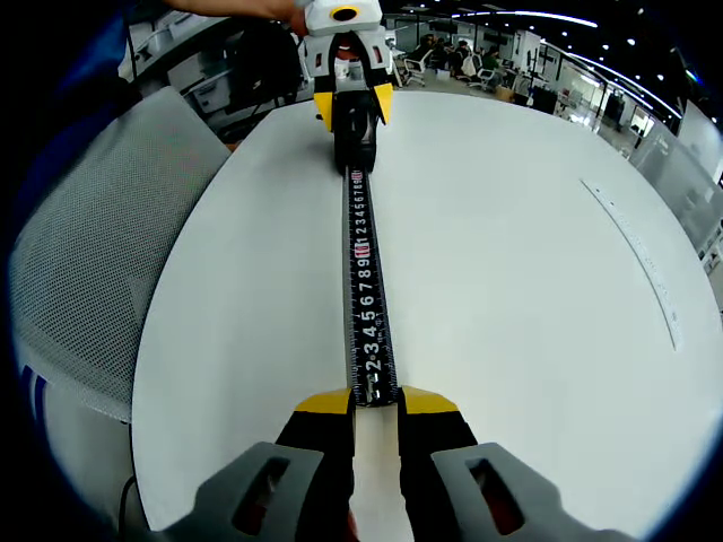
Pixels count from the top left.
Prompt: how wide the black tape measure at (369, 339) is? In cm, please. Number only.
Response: 2.2

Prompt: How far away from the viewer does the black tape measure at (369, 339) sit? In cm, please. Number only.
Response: 12.5

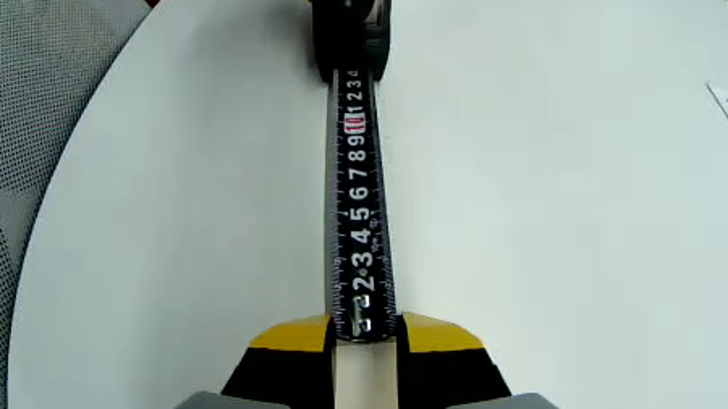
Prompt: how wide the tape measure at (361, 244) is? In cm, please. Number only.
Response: 2.3

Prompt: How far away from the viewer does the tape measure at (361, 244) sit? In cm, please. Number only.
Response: 12.8

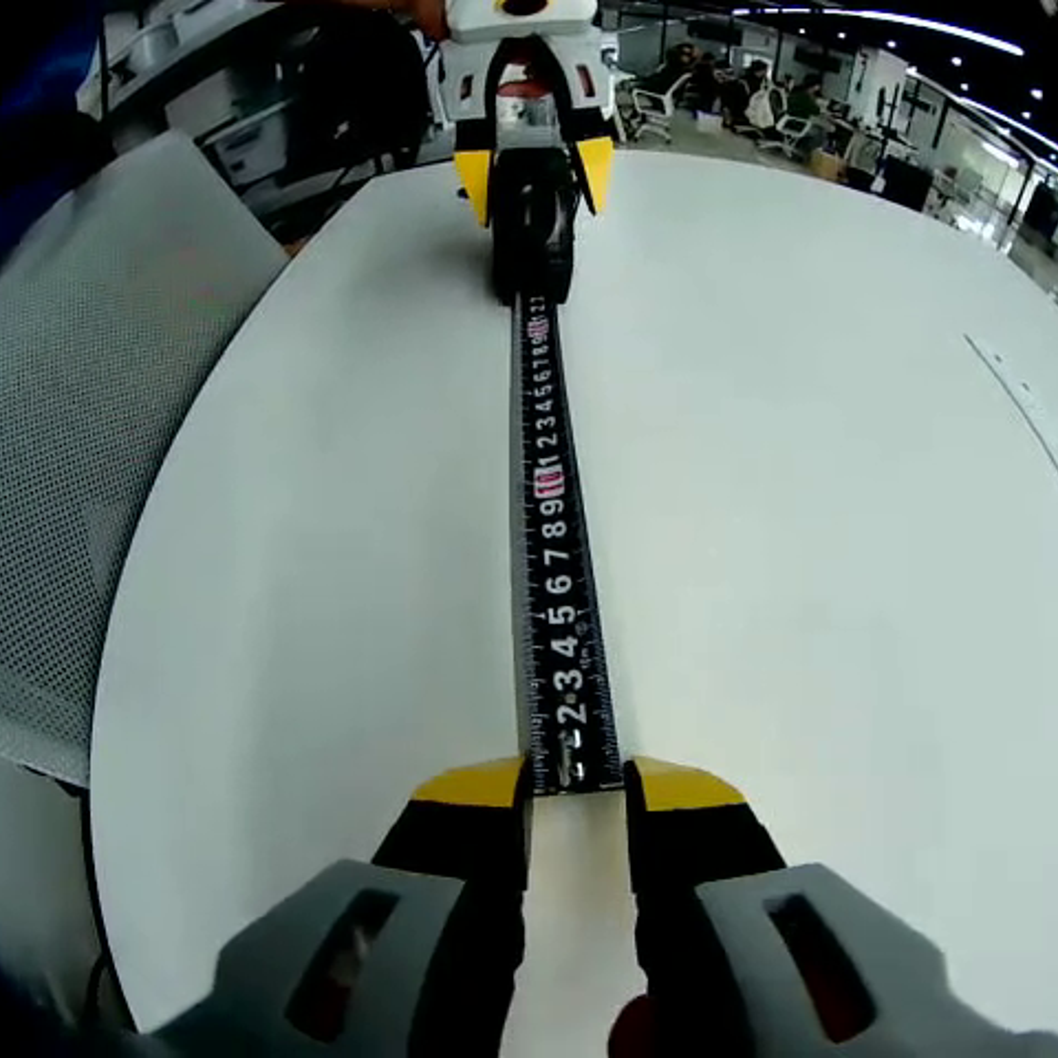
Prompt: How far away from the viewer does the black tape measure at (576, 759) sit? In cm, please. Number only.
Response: 11.0

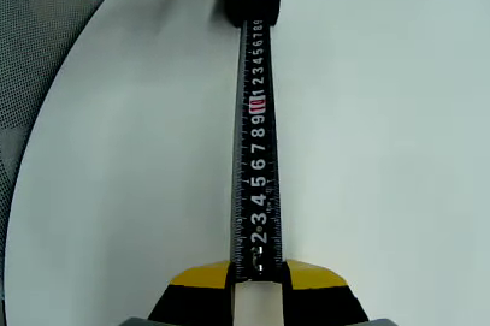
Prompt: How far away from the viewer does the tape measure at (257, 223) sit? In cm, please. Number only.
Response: 11.8

